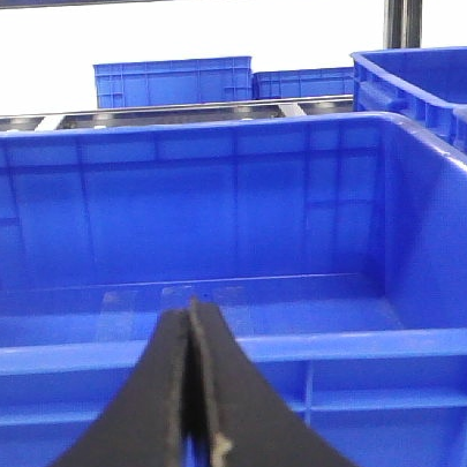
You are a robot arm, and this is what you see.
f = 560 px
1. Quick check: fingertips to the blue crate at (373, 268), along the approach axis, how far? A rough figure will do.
37 cm
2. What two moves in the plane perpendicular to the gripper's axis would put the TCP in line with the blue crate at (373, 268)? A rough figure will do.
Right: 18 cm, down: 18 cm
